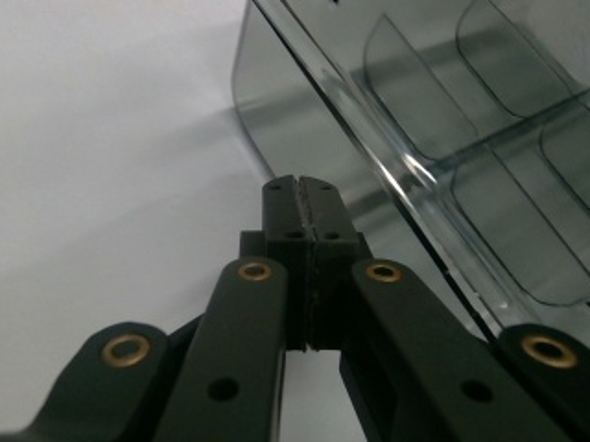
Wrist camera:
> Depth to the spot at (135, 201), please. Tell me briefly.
0.119 meters.
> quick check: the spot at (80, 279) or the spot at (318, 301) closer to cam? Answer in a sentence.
That would be the spot at (318, 301).
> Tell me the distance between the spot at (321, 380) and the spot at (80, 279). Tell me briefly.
Around 0.073 meters, point to point.
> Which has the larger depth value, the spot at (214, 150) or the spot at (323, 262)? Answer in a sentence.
That's the spot at (214, 150).
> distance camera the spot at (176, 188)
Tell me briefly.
Depth: 0.125 meters.
